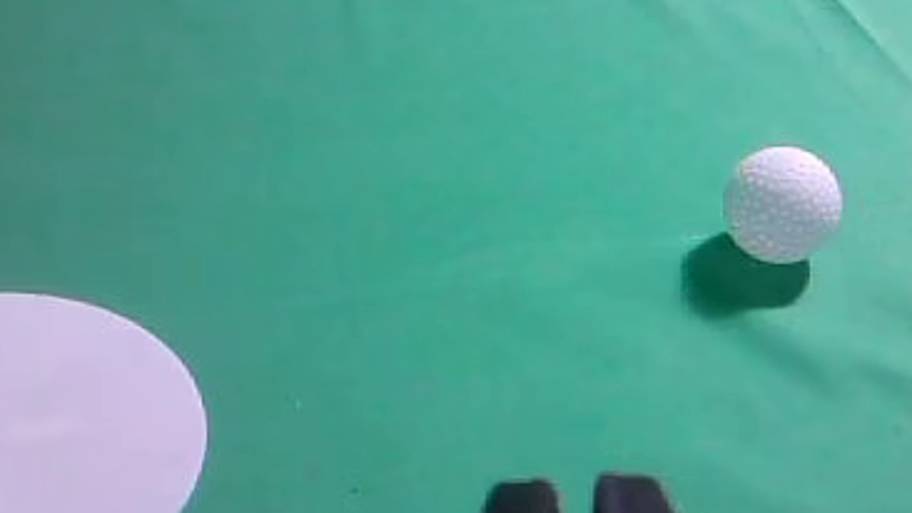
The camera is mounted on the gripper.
Does the ball measure less than 7.5 cm in width? (yes/no)

Yes.

State which way the ball must move sideways for it to be horizontally centred in the photo.

Left.

